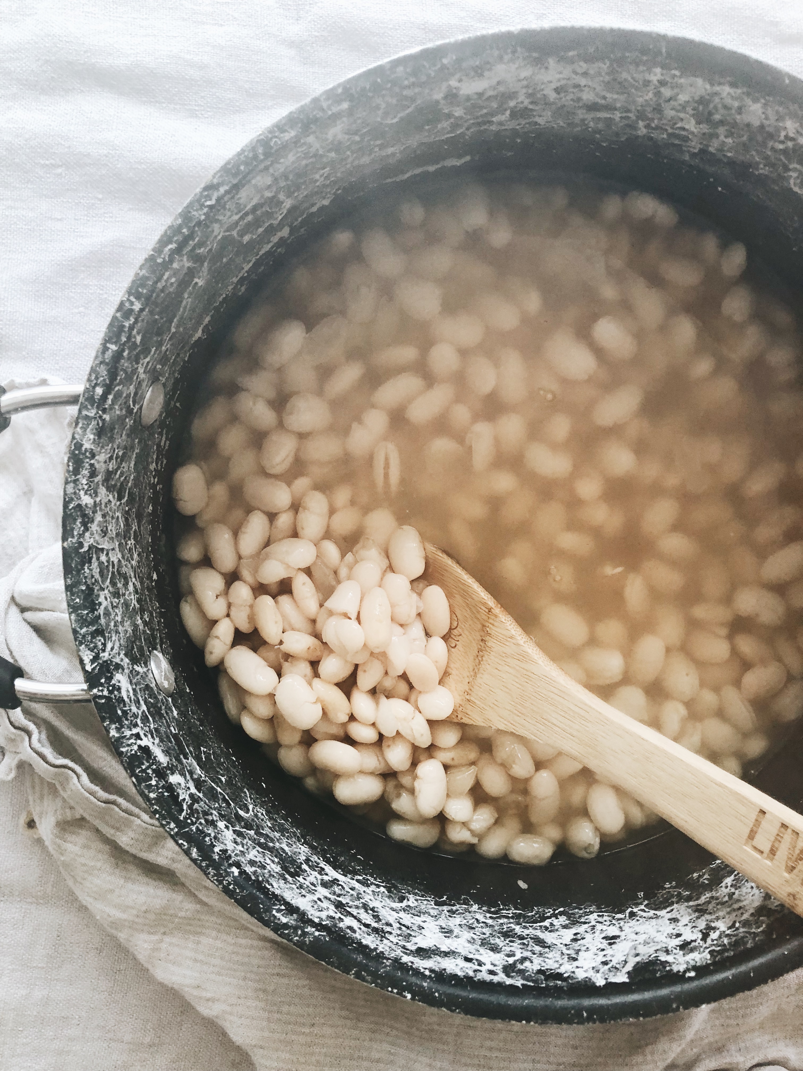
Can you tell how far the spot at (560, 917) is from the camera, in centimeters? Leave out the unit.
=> 35.4
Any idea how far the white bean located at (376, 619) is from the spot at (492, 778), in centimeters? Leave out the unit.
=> 5.6
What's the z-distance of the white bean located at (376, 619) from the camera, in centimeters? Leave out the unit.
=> 34.0
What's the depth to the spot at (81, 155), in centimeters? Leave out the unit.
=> 37.8
